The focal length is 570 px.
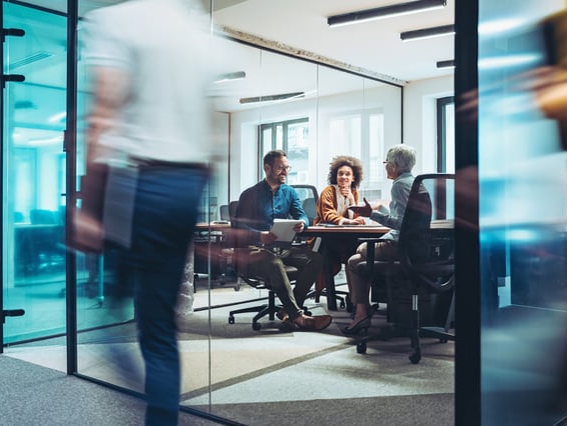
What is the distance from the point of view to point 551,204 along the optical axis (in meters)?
2.01

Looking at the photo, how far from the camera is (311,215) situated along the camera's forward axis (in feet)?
14.8

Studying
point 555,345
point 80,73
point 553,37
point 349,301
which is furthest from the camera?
point 349,301

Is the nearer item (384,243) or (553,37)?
(553,37)

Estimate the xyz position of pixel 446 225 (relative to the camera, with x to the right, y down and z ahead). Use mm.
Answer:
(893, 68, 3092)

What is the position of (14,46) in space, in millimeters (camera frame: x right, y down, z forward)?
(-1698, -1049, 3637)

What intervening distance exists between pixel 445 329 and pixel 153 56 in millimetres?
2670

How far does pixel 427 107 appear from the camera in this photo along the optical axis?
662 centimetres

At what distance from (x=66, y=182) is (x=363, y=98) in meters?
3.92

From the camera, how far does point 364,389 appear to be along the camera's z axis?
2726mm

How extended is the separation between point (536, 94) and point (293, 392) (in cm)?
170

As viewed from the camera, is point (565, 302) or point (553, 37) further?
point (565, 302)

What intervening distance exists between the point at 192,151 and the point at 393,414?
1473 mm

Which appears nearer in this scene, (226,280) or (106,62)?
(106,62)

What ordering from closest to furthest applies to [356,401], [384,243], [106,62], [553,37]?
[553,37] → [106,62] → [356,401] → [384,243]

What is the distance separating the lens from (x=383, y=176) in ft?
17.3

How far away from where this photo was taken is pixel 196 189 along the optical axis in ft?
5.01

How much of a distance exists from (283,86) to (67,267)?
2.10m

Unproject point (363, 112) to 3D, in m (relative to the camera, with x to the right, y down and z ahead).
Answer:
(0.88, -1.10, 6.25)

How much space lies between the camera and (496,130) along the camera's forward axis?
1706 mm

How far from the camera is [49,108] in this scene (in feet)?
12.7

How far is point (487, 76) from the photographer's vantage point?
1.65 metres

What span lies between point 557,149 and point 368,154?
4.31 metres
